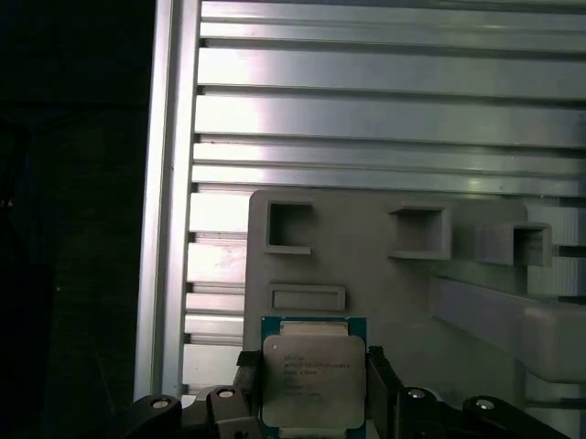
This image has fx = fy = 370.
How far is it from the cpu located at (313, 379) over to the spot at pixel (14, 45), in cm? Roughly 148.9cm
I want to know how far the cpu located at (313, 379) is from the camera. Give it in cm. Roughly 14.9cm
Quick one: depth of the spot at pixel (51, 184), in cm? Roughly 114.4cm
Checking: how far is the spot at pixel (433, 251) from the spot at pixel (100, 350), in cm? Roughly 116.6cm
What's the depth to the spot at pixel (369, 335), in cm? Roughly 27.8cm
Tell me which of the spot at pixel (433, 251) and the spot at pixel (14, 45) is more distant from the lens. The spot at pixel (14, 45)
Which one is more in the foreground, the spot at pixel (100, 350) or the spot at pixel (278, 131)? The spot at pixel (278, 131)
